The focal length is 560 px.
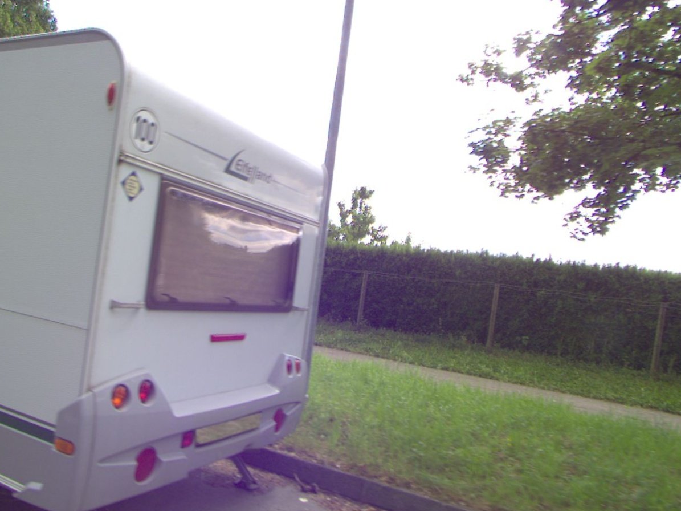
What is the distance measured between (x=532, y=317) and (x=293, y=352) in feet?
35.2

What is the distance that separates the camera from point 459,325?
46.3ft

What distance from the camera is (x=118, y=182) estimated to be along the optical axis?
2.32 metres

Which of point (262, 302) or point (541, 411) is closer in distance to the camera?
point (262, 302)

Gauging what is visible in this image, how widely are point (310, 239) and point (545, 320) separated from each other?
34.8 ft

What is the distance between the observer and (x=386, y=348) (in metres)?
13.5

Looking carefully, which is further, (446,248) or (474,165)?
(446,248)

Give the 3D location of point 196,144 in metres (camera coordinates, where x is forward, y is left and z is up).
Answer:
(2.78, 0.72, 0.54)

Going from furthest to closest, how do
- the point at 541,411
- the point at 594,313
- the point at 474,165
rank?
the point at 594,313 → the point at 474,165 → the point at 541,411

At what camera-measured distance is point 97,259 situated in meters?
2.30

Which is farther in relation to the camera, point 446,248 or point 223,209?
point 446,248

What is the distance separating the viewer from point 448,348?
1356cm

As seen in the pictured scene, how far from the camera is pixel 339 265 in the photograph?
15.4 m

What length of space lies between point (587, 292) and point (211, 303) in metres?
11.9

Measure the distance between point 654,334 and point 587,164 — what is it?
327 inches

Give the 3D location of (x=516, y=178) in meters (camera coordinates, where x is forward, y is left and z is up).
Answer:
(6.39, -1.89, 0.80)

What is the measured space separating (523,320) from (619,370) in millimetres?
2131

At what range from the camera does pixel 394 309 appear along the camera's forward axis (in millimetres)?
14706

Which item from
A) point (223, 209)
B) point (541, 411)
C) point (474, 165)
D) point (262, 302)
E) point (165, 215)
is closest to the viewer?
point (165, 215)

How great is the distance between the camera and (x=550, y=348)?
43.7 ft

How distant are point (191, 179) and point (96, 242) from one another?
0.59m

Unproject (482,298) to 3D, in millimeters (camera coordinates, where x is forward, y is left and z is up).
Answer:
(13891, -3357, -1004)

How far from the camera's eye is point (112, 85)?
7.77 feet
